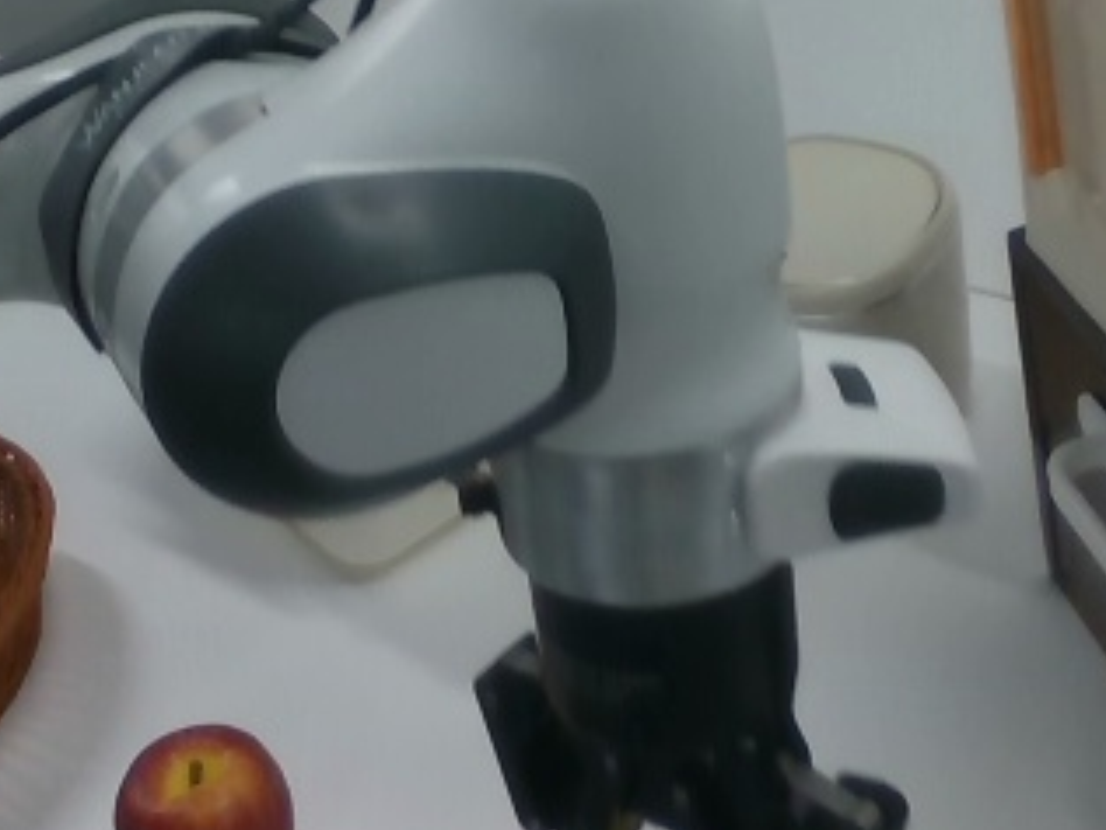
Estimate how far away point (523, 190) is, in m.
0.490
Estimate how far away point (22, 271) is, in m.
0.575
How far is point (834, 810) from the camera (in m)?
0.588
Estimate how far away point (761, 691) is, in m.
0.584
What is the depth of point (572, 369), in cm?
49.9
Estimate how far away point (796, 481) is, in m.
0.549
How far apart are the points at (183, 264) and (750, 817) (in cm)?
25.2
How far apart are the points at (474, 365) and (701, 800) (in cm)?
19.2
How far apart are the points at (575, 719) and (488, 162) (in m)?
0.189
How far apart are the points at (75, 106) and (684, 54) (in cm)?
16.6
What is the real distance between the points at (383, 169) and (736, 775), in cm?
22.7
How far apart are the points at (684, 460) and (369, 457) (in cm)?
9.2
